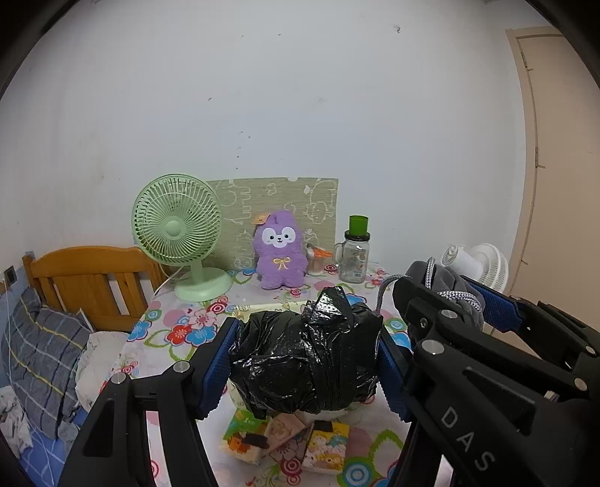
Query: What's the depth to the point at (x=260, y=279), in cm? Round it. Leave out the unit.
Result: 67
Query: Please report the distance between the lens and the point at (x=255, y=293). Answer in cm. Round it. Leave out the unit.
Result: 59
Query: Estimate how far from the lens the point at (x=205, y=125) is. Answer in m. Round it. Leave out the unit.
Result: 0.54
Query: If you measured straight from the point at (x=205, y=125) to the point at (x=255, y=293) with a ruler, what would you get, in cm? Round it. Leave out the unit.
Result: 50
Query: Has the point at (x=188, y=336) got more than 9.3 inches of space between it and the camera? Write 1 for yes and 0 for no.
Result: 1
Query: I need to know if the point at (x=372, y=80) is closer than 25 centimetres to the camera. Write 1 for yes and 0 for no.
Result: 0
